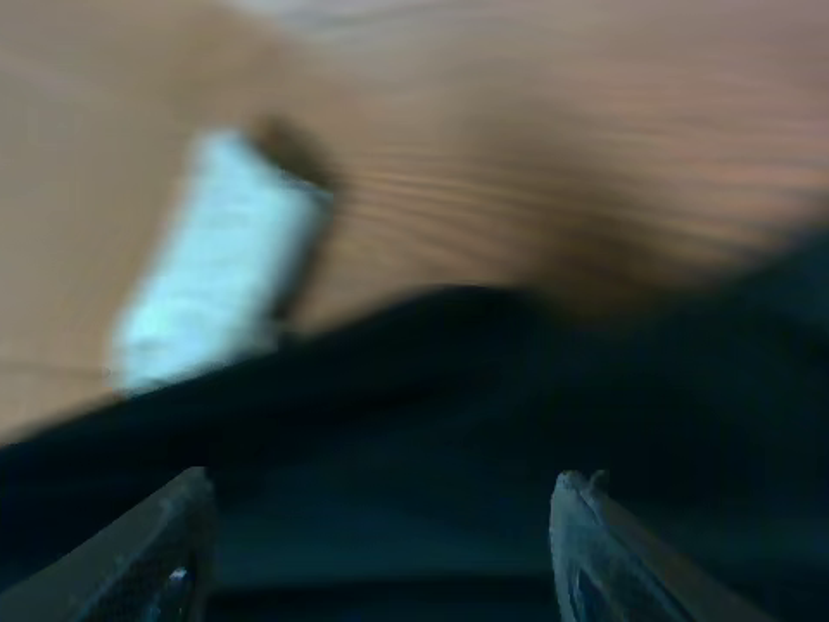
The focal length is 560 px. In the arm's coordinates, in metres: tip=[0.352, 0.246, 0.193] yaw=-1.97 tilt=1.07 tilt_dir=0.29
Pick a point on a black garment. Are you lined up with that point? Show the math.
Black garment: pixel (816, 519)
Where the gripper would land if lowered vertically: (754, 504)
Offset right in the image ≈ 0.017 m
Offset up in the image ≈ -0.005 m
Image right, in the arm's axes = (cos(yaw), sin(yaw)) = (cos(-1.97), sin(-1.97)) = (-0.389, -0.921)
Image up, in the arm's axes = (-sin(yaw), cos(yaw)) = (0.921, -0.389)
Move = offset right × image right + offset up × image up = 0.017 × (-0.389, -0.921) + (-0.005) × (0.921, -0.389) = (-0.011, -0.014) m
Goal = tip + move = (0.352, 0.246) + (-0.011, -0.014) = (0.341, 0.232) m
Length of the move = √((-0.011)² + (-0.014)²) = 0.018 m
Lined up (within 0.02 m)? 0.018 < 0.02, so yes
